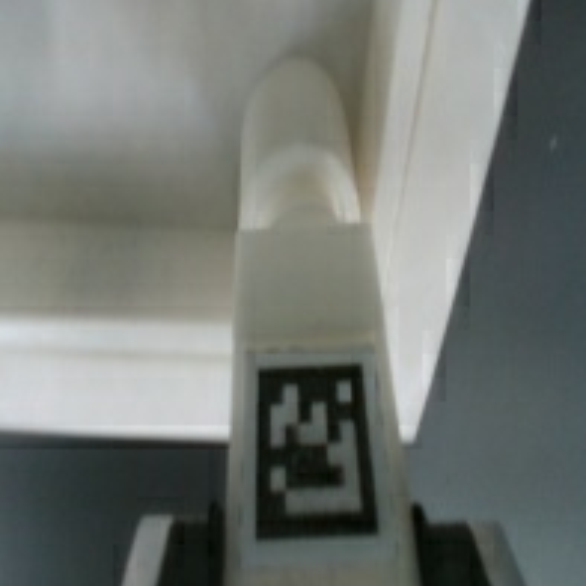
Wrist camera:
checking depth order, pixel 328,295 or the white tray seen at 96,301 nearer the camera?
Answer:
pixel 328,295
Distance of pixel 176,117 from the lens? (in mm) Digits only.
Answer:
146
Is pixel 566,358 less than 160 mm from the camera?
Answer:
no
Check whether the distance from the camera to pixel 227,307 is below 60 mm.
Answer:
no
